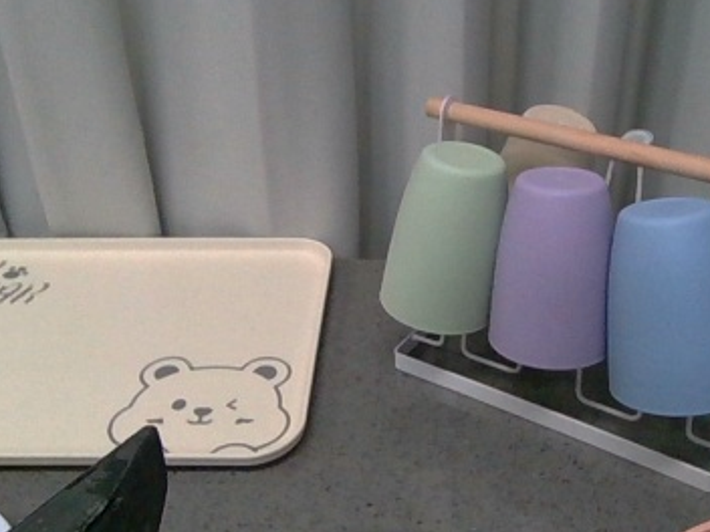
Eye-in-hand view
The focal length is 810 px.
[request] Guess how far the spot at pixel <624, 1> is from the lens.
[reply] Approximately 23.7in.
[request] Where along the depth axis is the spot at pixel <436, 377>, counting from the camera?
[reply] It's roughly 21.8in from the lens.
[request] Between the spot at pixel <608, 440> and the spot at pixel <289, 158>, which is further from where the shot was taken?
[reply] The spot at pixel <289, 158> is the more distant one.
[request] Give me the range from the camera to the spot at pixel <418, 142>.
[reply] Around 26.5in.
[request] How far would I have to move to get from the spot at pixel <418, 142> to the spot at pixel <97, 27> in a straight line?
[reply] Close to 10.5in.
